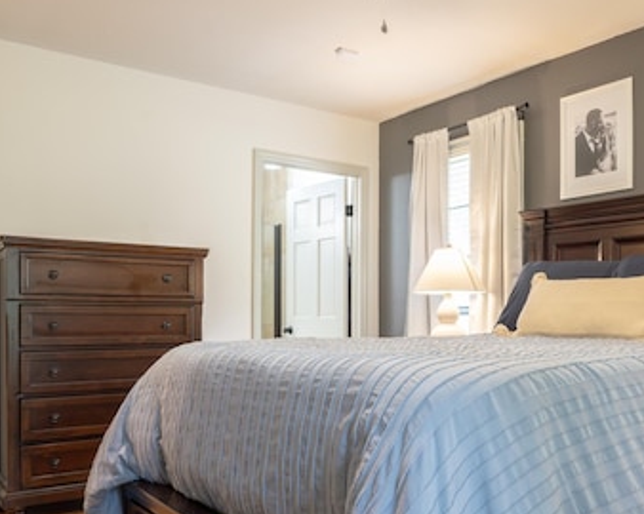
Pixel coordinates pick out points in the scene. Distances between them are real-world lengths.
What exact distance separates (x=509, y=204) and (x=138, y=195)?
2.23m

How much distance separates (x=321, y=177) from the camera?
18.6ft

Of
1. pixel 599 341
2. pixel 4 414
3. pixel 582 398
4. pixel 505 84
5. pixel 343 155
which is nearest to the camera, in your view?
pixel 582 398

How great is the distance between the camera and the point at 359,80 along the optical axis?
4312 millimetres

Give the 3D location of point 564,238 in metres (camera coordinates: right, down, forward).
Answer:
(1.32, -0.10, 3.50)

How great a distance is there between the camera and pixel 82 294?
3.57 metres

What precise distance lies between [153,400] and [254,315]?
7.90 ft

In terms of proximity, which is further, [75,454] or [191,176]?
[191,176]

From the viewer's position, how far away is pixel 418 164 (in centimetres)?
464

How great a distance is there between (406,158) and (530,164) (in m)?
1.16

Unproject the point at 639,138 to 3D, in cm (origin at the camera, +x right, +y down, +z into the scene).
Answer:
(163, -61, 332)

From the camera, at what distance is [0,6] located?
353cm

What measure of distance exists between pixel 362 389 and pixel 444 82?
3375 mm

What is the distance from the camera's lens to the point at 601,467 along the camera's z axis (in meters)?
1.25

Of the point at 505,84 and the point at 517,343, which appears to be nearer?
the point at 517,343

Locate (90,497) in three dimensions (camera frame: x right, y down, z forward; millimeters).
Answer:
(-753, 797, 2233)

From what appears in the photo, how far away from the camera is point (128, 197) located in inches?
166

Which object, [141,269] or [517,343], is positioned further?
[141,269]

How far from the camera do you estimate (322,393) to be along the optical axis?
1.40 m

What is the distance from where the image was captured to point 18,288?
344cm

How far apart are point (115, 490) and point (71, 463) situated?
139 centimetres

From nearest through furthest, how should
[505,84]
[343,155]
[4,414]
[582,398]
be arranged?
[582,398] → [4,414] → [505,84] → [343,155]

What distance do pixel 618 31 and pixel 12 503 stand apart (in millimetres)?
3832
